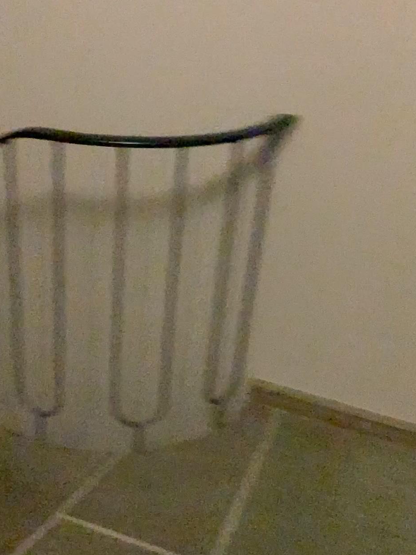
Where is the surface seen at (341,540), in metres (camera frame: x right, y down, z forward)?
(0.34, 0.66, 1.80)

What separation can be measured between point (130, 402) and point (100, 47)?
119cm

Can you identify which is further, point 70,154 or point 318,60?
point 70,154

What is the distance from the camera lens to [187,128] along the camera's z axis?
6.55 feet

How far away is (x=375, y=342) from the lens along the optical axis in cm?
209

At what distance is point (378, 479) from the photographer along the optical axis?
200cm

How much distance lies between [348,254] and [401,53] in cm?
55

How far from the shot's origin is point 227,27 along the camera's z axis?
1.84 meters

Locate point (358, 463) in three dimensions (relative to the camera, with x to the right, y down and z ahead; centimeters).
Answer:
(43, 53, 205)

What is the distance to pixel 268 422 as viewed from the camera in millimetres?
2204

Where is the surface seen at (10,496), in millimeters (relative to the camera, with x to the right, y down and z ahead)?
(-515, 569, 1833)

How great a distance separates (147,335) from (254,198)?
24.3 inches

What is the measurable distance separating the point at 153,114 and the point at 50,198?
1.52ft

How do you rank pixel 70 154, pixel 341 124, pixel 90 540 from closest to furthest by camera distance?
pixel 90 540 → pixel 341 124 → pixel 70 154

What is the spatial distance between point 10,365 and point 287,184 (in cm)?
126

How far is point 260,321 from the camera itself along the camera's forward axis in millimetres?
2183

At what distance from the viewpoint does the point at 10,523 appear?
175 cm

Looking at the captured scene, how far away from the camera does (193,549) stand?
1.72 metres

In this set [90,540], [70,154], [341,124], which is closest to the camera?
[90,540]

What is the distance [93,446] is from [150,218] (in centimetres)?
95

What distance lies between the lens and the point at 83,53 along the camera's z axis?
200cm

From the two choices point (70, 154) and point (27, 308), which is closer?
point (70, 154)
